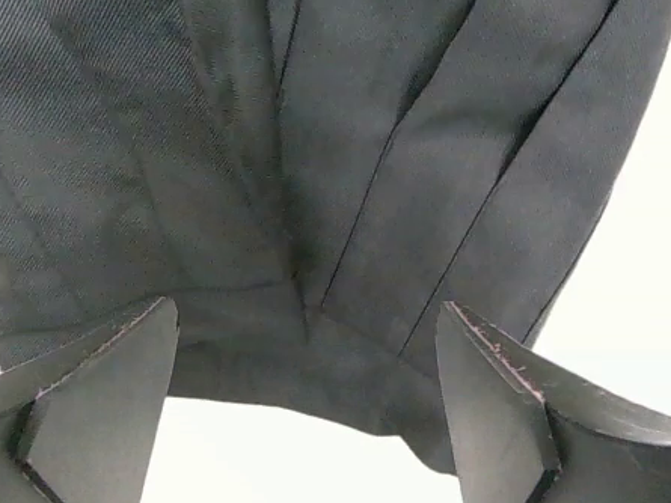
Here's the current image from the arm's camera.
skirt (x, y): column 306, row 106
